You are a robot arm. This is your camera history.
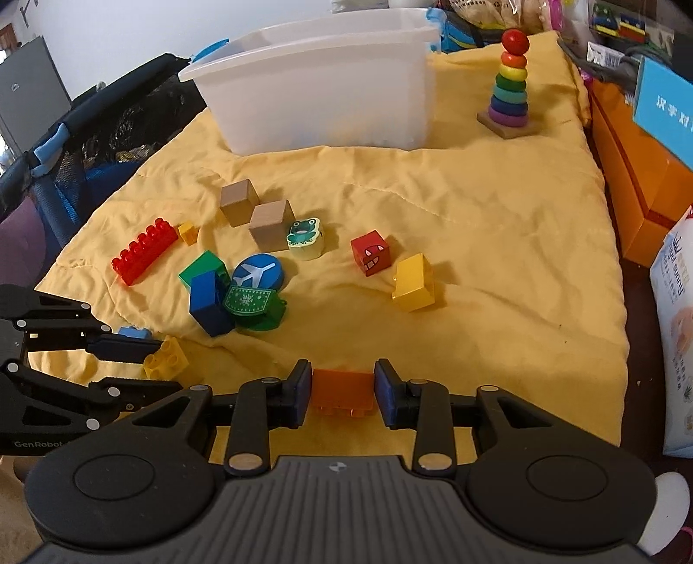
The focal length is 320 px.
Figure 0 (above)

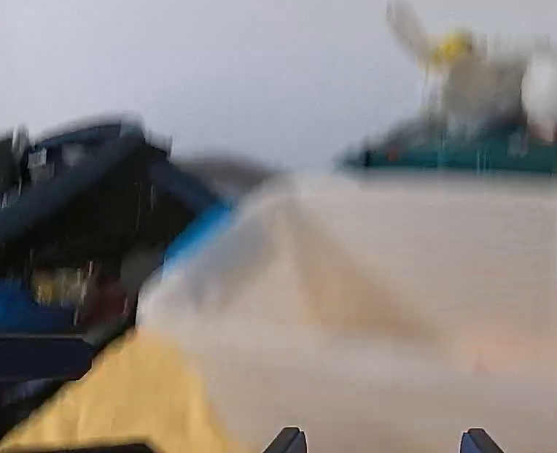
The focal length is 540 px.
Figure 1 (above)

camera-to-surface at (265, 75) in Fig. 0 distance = 246 mm.
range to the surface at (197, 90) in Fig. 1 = 1142 mm.
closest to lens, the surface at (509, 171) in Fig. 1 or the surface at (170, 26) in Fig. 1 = The surface at (509, 171) in Fig. 1.
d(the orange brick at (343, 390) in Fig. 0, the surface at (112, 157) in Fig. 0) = 1159 mm.
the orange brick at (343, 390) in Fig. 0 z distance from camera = 136 mm.
